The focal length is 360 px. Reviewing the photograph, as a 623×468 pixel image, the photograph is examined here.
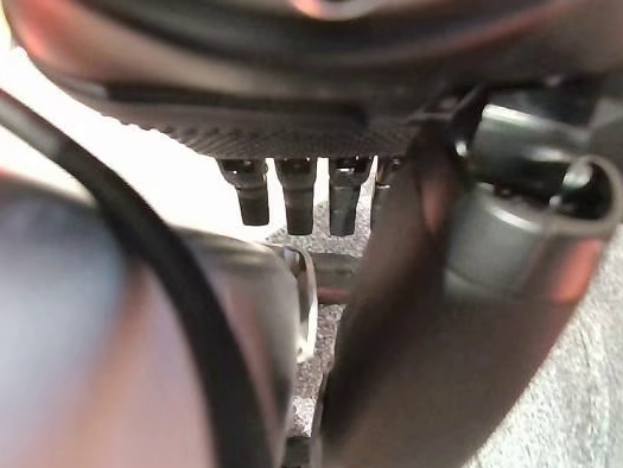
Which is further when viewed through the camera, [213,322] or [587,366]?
[587,366]

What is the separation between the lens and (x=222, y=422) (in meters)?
0.086

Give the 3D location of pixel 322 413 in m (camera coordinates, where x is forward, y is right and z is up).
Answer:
(0.094, 0.003, -0.049)

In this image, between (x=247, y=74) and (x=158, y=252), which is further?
(x=158, y=252)

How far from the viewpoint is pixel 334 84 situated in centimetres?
5.6

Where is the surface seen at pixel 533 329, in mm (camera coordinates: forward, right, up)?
(61, 38, -16)

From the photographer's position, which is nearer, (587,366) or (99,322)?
(99,322)

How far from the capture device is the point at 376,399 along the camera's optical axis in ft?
0.250

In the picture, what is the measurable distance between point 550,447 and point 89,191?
0.673m

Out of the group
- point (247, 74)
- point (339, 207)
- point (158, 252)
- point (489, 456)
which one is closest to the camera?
point (247, 74)

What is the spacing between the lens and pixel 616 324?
1.769 feet

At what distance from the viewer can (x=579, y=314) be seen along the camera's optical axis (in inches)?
21.07

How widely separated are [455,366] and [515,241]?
27mm

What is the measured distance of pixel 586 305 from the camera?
0.537m

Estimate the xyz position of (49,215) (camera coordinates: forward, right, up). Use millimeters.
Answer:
(68, -49, 3)

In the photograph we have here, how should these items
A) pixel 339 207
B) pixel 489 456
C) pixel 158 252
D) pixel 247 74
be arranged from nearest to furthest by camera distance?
pixel 247 74 → pixel 158 252 → pixel 339 207 → pixel 489 456

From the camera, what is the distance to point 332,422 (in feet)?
0.290

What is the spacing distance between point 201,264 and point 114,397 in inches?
1.37

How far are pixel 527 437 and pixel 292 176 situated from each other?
0.581 m

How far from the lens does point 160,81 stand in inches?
2.25

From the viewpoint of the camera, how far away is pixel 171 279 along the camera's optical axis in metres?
0.080

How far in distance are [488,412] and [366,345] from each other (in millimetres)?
28

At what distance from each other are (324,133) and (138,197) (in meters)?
0.045
